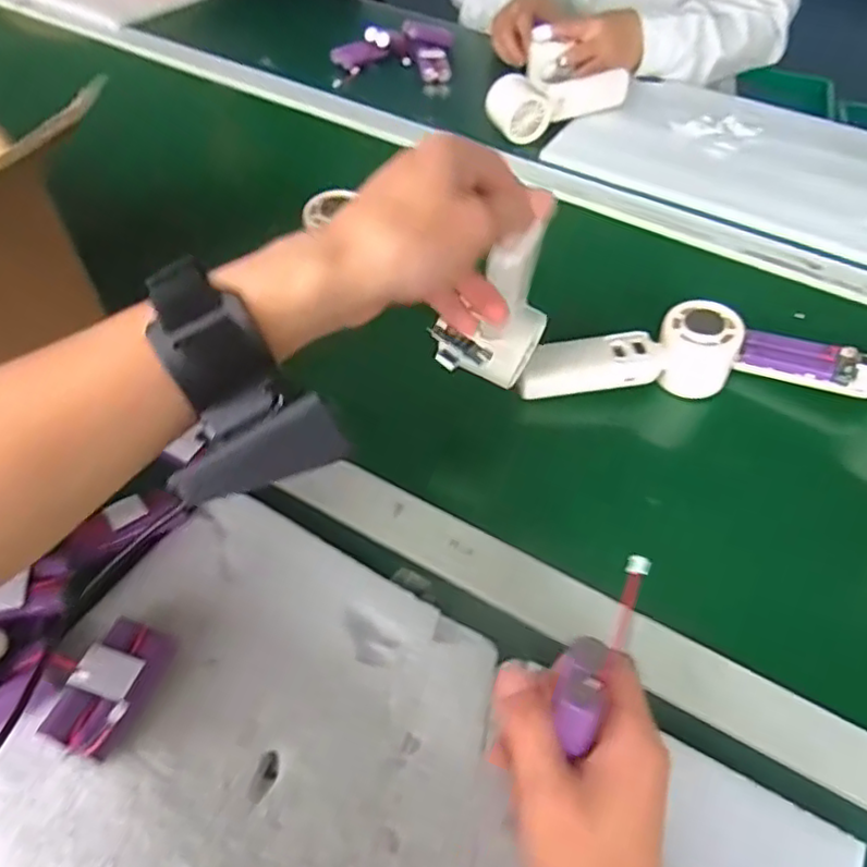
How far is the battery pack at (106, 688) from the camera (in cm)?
34.4
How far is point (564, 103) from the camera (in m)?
0.751
